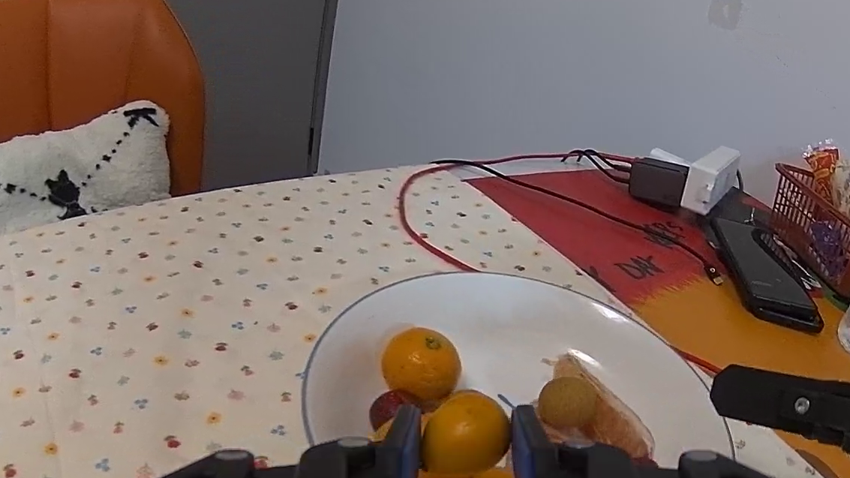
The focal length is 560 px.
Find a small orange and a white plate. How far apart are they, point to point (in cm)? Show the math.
Small orange: pixel (419, 362), depth: about 26.1 cm
White plate: pixel (506, 325), depth: about 32.3 cm
Difference in the image plane: about 4.7 cm
Depth difference = 32.3 - 26.1 = 6.2 cm
Distance = sqrt(difference in the image plane^2 + depth difference^2) = sqrt(4.7^2 + 6.2^2) = 7.8 cm
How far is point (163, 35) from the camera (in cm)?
65.5
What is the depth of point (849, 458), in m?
0.306
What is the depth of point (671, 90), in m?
0.851
